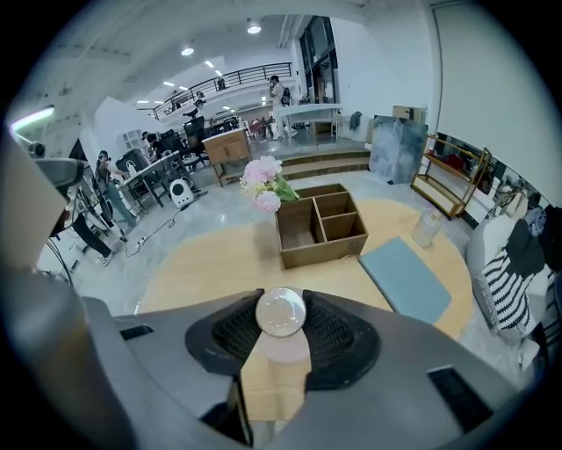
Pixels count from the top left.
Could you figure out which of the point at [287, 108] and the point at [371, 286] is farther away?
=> The farther one is the point at [287, 108].
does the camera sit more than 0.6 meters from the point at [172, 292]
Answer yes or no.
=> No
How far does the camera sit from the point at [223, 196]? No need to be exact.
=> The point at [223, 196] sits about 1.8 meters away.
